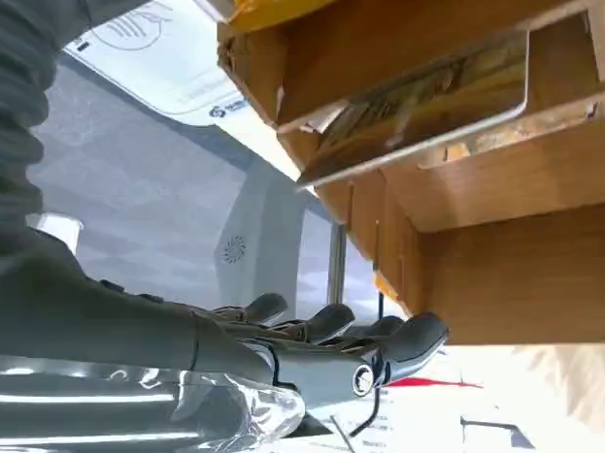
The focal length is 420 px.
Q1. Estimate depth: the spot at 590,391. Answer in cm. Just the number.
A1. 51.3

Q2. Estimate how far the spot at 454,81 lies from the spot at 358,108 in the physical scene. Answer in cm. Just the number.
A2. 3.5

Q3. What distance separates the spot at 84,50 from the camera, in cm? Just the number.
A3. 19.4

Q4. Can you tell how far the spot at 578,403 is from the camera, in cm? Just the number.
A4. 51.3

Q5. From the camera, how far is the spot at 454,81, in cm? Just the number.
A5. 10.2

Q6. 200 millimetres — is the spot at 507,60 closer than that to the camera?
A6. yes

